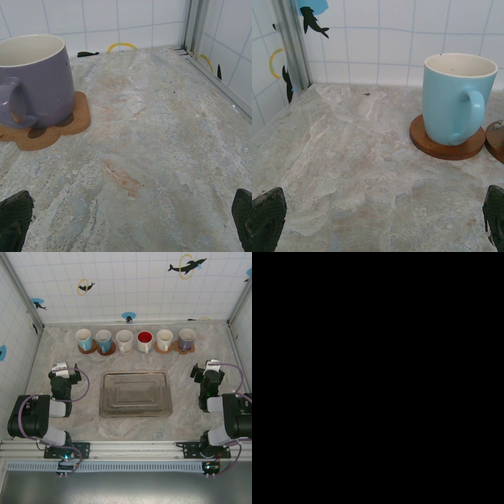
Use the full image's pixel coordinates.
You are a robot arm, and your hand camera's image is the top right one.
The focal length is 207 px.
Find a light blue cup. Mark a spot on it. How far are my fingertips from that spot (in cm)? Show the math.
Where the fingertips would meet: pixel (384, 197), depth ≈ 9.6 cm
Light blue cup: pixel (458, 99), depth ≈ 22.1 cm
Forward = object depth - fingertip depth = 22.1 - 9.6 = 12.5 cm
Right of the fingertips ≈ 8.2 cm
Down from the fingertips ≈ -6.2 cm
Distance = √(forward² + right² + down²) = √(12.5² + 8.2² + (-6.2)²) = 16.2 cm
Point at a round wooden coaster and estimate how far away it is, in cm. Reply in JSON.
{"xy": [448, 146], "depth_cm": 28.0}
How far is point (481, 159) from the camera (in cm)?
27.4
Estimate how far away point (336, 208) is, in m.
0.220
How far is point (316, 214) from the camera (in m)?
0.216
